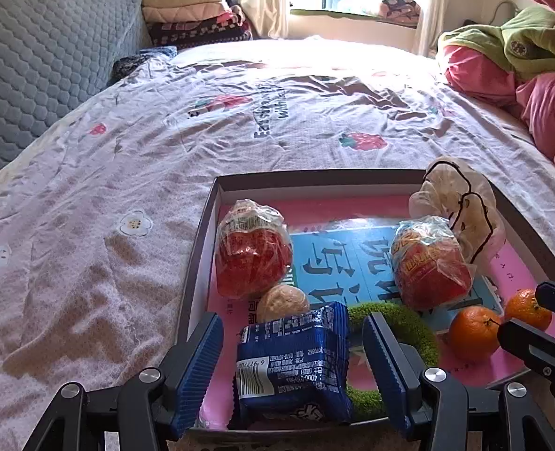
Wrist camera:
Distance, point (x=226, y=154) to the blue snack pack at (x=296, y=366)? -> 29.8 centimeters
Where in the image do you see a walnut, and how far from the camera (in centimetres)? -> (x=285, y=303), 16.5 centimeters
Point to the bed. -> (x=89, y=212)
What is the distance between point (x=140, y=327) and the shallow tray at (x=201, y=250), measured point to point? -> 7.5 centimeters
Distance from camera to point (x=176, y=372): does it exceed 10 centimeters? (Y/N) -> N
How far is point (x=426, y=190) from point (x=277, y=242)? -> 14.1 centimeters
